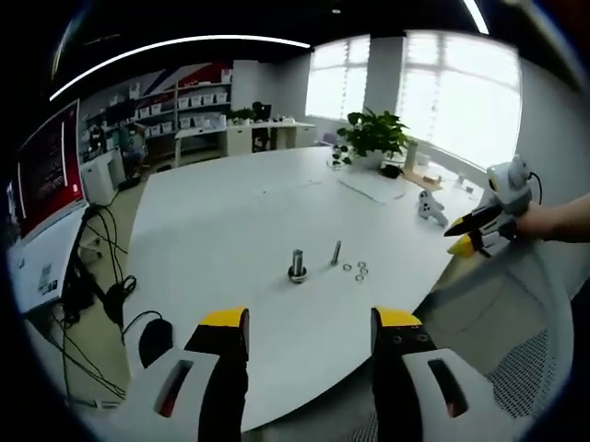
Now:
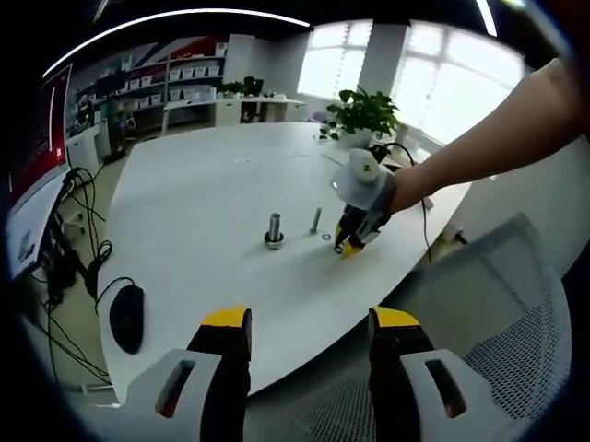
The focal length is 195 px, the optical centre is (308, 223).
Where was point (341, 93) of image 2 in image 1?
[349, 116]
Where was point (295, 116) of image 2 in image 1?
[305, 139]
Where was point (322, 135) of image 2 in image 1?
[335, 161]
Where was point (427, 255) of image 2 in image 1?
[444, 275]
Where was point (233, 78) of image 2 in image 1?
[241, 104]
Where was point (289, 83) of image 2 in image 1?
[296, 106]
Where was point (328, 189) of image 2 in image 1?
[345, 217]
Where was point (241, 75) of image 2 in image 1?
[249, 100]
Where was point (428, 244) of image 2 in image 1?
[446, 263]
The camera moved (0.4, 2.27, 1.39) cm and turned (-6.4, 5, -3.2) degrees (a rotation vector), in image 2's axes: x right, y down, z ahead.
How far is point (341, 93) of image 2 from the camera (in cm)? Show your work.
Same point in image 1: (349, 116)
Lens distortion: too large to triangulate
Depth by eye: about 90.9 cm
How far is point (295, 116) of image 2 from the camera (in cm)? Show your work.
Same point in image 1: (305, 139)
Lens distortion: too large to triangulate
Depth by eye: about 321.7 cm
